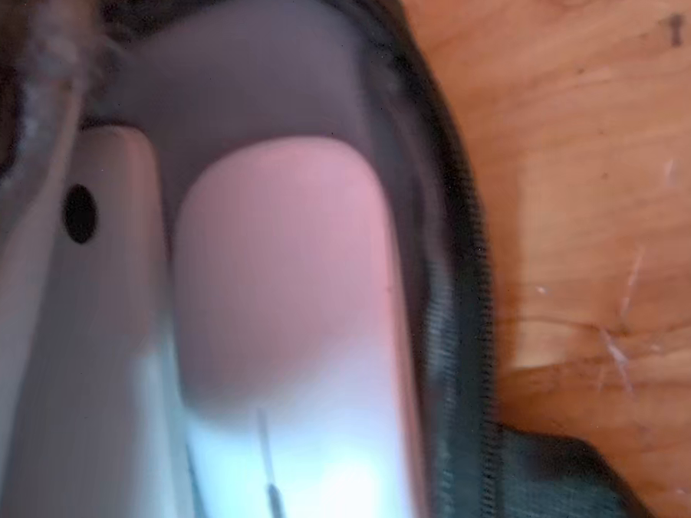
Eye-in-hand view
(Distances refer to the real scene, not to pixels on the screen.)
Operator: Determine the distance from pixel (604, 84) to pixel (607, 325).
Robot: About 4.4 centimetres.
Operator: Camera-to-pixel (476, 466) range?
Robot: About 11.6 centimetres.
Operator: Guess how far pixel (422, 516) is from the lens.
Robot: About 11.6 centimetres.
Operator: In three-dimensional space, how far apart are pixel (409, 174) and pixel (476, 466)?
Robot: About 6.3 centimetres.
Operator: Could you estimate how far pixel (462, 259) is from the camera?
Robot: About 11.5 centimetres.
